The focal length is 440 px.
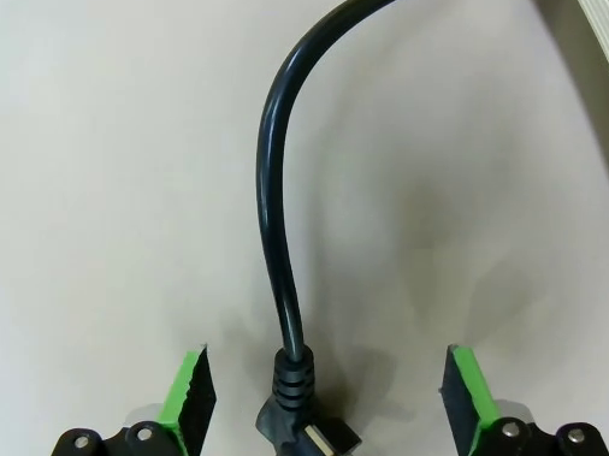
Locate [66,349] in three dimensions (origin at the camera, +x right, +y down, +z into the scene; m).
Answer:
(-0.121, 0.060, 0.192)

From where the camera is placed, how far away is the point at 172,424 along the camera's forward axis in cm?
9.7

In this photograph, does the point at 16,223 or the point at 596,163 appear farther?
the point at 16,223

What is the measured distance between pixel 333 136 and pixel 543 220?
0.084m

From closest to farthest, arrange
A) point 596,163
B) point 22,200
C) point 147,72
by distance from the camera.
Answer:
point 596,163 < point 147,72 < point 22,200

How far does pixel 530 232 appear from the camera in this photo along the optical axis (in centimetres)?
14.6

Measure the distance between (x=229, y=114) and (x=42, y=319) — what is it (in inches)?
5.60

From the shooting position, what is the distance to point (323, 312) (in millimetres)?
165

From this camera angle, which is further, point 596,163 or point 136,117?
point 136,117

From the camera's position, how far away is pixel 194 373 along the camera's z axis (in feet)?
0.399

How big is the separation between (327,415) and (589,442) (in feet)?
0.371

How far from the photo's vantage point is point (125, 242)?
0.176 m

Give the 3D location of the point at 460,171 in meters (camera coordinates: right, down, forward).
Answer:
(0.055, -0.020, 0.148)

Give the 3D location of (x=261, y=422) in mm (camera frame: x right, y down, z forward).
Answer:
(-17, 77, 160)

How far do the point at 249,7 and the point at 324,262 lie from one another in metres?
0.102

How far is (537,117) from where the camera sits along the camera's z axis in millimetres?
139

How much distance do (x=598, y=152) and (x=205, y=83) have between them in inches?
6.03

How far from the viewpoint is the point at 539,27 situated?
133 mm

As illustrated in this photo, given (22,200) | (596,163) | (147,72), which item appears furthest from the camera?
(22,200)

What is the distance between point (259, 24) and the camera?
0.153 metres

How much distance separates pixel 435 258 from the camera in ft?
0.507

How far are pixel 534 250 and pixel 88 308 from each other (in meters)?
0.194
